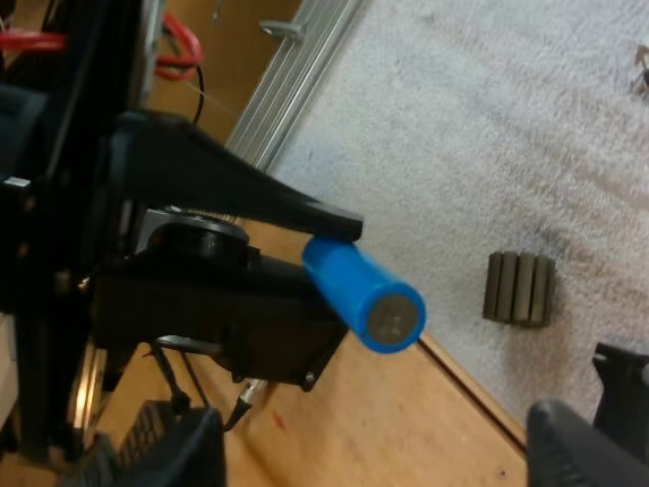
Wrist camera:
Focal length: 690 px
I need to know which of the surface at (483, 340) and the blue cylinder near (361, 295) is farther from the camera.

The surface at (483, 340)

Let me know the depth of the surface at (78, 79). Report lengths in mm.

About 194 mm

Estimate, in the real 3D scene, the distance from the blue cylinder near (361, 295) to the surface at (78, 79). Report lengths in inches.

About 4 in

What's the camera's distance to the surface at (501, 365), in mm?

About 439 mm

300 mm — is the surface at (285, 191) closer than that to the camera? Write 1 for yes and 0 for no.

1

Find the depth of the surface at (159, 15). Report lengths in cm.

About 21 cm

